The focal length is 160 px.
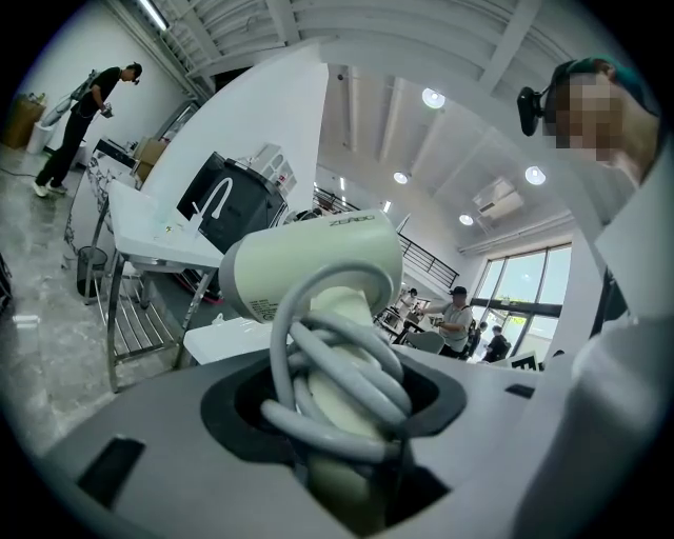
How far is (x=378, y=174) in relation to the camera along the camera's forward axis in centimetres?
634.8

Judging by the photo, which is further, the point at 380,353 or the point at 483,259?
the point at 483,259

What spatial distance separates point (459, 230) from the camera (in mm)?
5889

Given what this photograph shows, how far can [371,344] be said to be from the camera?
0.075m

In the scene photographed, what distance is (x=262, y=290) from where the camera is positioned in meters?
0.114

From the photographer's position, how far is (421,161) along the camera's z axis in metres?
4.925

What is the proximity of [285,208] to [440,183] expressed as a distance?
658.0cm

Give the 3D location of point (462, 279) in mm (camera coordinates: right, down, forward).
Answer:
(5104, 458, 5374)

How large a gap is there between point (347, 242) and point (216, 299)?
1.296 meters

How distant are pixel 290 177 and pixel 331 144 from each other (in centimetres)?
557.7

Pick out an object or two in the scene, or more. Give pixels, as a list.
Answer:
- hair dryer (316, 277)

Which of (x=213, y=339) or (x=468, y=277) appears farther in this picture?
(x=468, y=277)

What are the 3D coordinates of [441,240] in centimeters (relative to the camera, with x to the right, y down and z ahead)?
(460.6, -120.2, 610.0)

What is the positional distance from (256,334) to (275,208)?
110.5cm

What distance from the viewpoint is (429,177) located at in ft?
17.393

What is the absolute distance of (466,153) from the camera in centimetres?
351.4

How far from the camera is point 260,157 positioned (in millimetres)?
2019

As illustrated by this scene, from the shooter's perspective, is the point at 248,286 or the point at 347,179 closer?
the point at 248,286
